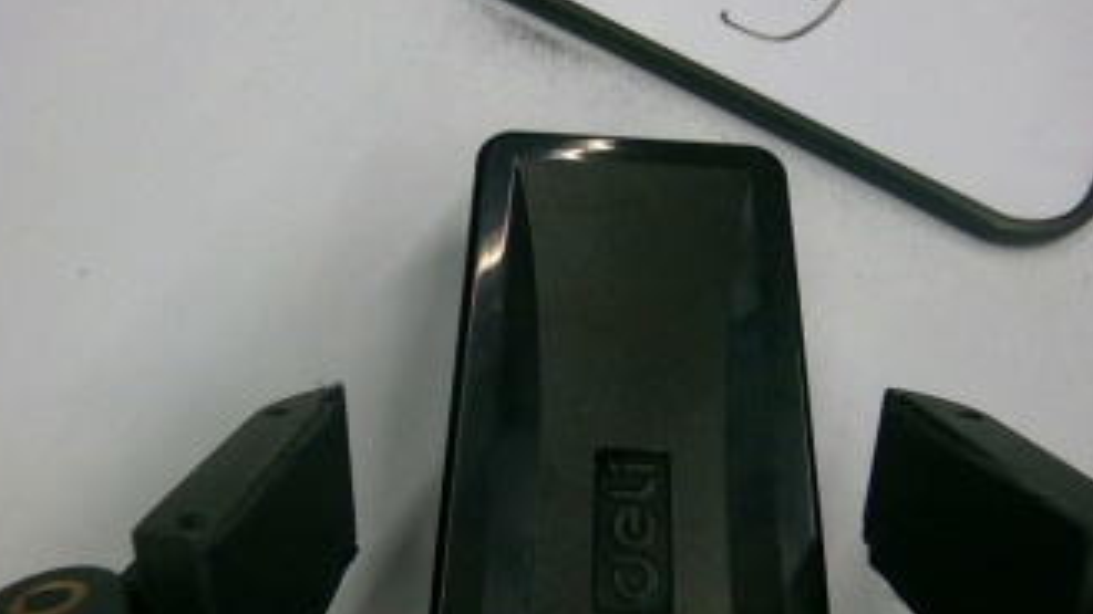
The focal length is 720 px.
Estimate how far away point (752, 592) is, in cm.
9.1
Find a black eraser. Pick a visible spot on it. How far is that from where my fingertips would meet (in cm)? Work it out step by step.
Where the fingertips would meet: pixel (610, 433), depth ≈ 11.4 cm
Black eraser: pixel (626, 486), depth ≈ 9.5 cm
Ahead = object depth − fingertip depth = 9.5 − 11.4 = -1.9 cm
Right of the fingertips ≈ 0.1 cm
Down from the fingertips ≈ 0.6 cm
Distance = √(ahead² + right² + down²) = √((-1.9)² + 0.1² + 0.6²) = 2.0 cm
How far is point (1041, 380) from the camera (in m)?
0.134
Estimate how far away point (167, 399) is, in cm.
13.0
